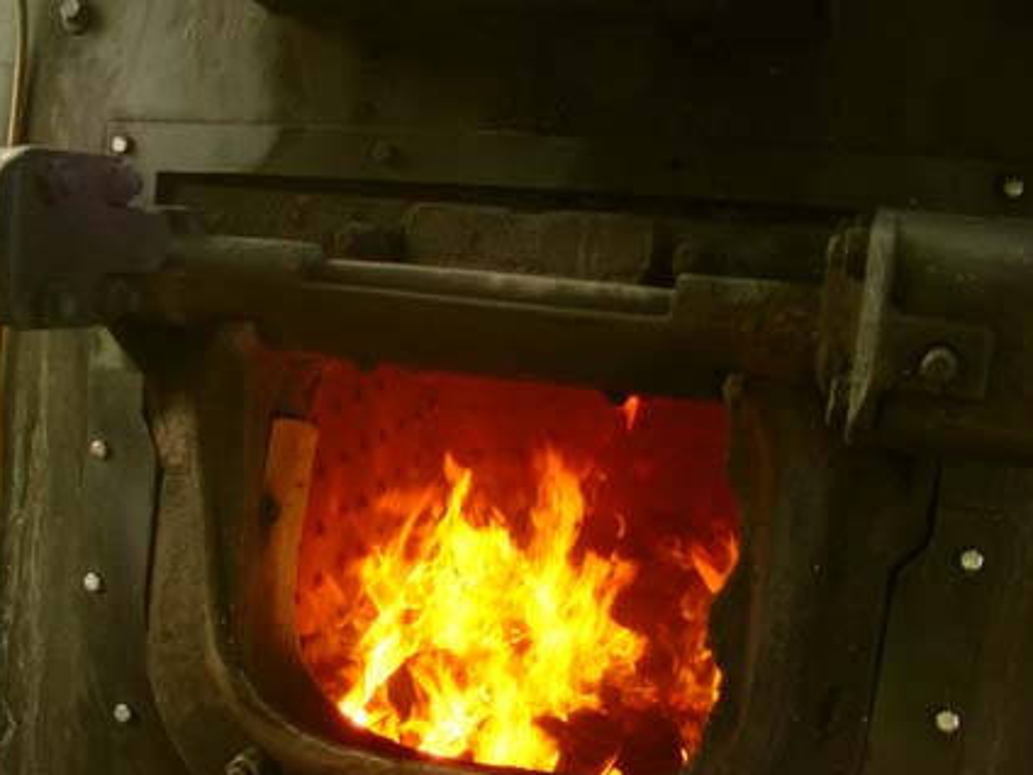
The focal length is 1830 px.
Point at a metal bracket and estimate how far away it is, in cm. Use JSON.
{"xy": [3, 235], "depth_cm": 128.3}
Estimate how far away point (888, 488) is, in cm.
133.4
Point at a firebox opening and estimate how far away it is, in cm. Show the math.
Position in the image: (515, 571)
Endpoints: (310, 474), (719, 673)
Apparent size = √((719 - 310)² + (673 - 474)²) = 455 px
Actual size ≈ 43.4 cm
Distance from the camera = focal length × actual size / apparent size = 1830 × 43.4 / 455 = 174.6 cm
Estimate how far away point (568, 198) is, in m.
1.40
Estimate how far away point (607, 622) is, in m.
1.75
